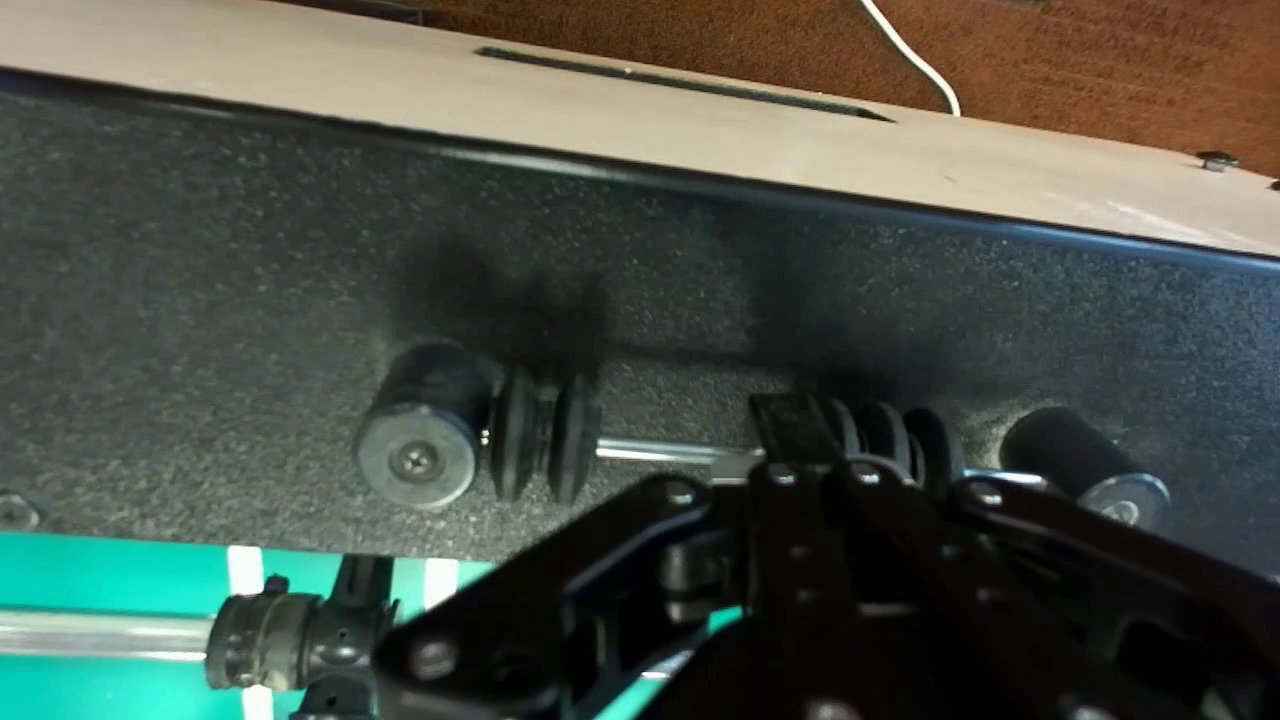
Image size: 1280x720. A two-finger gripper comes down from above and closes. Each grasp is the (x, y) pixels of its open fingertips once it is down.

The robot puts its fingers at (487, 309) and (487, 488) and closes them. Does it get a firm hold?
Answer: Yes

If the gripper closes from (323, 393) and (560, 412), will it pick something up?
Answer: No

